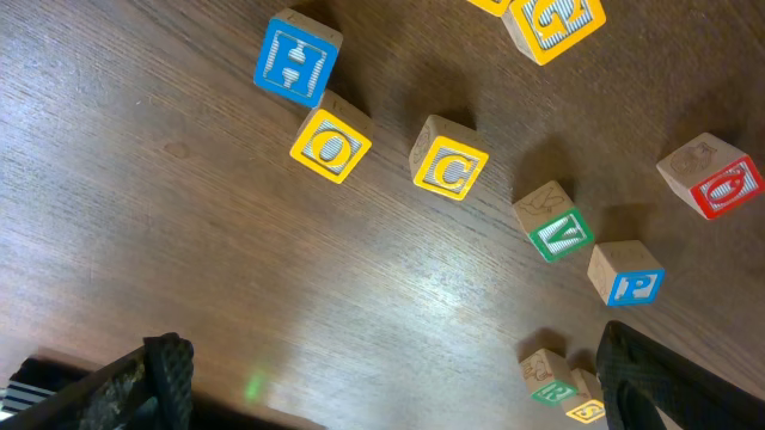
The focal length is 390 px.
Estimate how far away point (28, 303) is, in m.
0.296
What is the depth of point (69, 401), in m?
0.063
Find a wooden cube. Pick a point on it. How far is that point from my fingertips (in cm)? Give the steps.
Where the fingertips would meet: pixel (380, 353), depth ≈ 9.5 cm
Wooden cube: pixel (447, 161), depth ≈ 19.6 cm
Ahead = object depth - fingertip depth = 19.6 - 9.5 = 10.1 cm
Right of the fingertips ≈ 3.3 cm
Down from the fingertips ≈ -6.1 cm
Total distance = sqrt(ahead^2 + right^2 + down^2) = sqrt(10.1^2 + 3.3^2 + (-6.1)^2) = 12.3 cm
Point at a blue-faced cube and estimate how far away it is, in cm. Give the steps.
Position in the image: (625, 272)
Opposite edges: (623, 241), (628, 305)
Span in pixels = sqrt((628 - 623)^2 + (305 - 241)^2) = 64 px
Actual span ≈ 4.3 cm
Distance = focal length * actual span / span in pixels = 390 * 4.3 / 64 = 26.2 cm
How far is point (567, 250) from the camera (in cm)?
22.9
